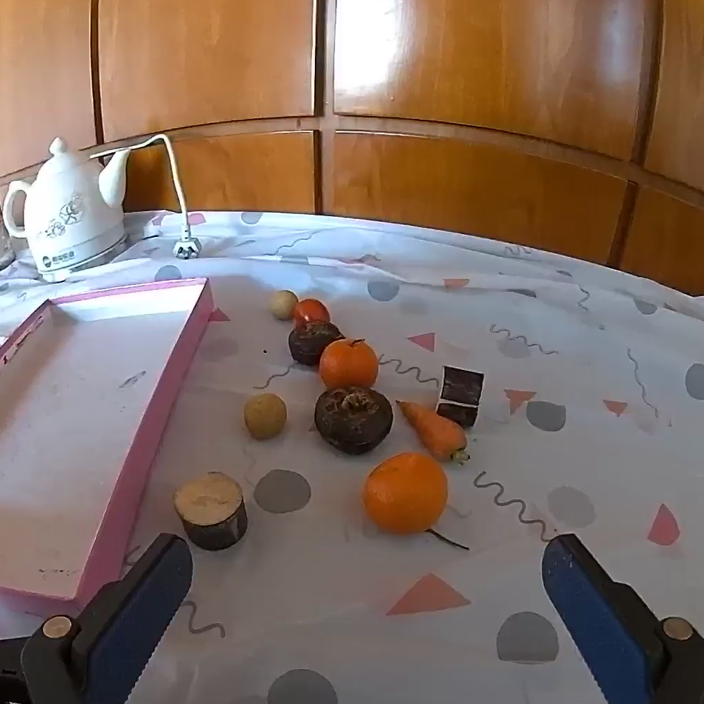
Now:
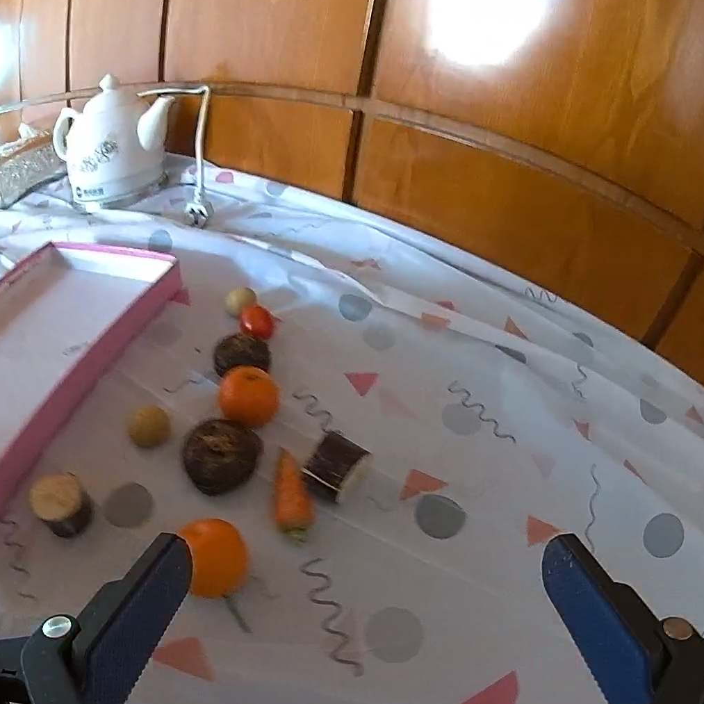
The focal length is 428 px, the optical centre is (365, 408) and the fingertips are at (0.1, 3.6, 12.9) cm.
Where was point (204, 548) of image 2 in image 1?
[408, 481]
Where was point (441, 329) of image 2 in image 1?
[462, 289]
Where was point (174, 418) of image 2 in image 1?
[286, 404]
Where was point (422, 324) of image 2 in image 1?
[445, 289]
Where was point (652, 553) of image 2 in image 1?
[697, 398]
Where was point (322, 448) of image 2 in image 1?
[449, 378]
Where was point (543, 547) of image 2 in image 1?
[628, 414]
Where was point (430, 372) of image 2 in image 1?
[471, 322]
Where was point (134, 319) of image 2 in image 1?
[191, 336]
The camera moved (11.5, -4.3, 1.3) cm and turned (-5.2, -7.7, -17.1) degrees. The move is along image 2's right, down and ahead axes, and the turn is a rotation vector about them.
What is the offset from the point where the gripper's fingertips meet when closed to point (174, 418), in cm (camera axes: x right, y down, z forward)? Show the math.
Same point in image 1: (286, 404)
Lens distortion: too large to triangulate
Depth by eye ≈ 26.4 cm
Right of the camera ≈ -12.7 cm
Down from the camera ≈ 0.7 cm
Offset = (right, down, depth) − fingertips = (-12.7, 0.7, 26.4) − (0.1, 3.6, 12.9) = (-12.8, -2.9, 13.5) cm
Would closing now pinch that exact spot? no
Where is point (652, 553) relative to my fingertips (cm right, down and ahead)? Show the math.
Same point in image 1: (697, 398)
Lens distortion: too large to triangulate
Depth by eye ≈ 23.0 cm
Right of the camera ≈ 19.5 cm
Down from the camera ≈ 9.8 cm
Offset = (right, down, depth) − fingertips = (19.5, 9.8, 23.0) − (0.1, 3.6, 12.9) = (19.4, 6.2, 10.1) cm
Would closing now pinch that exact spot? no
